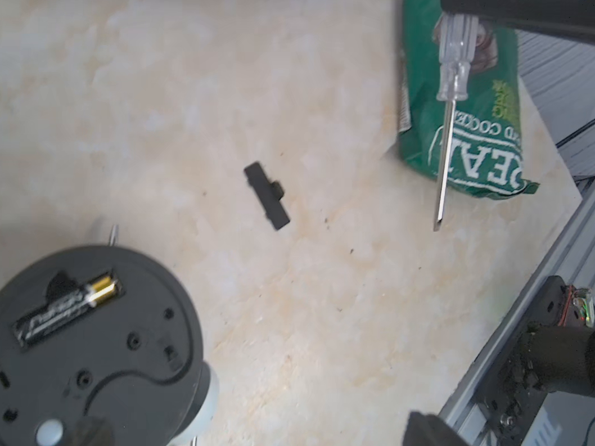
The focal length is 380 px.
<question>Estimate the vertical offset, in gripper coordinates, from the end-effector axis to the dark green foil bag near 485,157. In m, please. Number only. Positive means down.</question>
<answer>0.040</answer>
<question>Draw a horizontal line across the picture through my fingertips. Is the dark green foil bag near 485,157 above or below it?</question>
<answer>above</answer>
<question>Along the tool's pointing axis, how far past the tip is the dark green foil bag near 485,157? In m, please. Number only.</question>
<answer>0.303</answer>
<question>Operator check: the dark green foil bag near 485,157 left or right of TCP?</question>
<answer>right</answer>
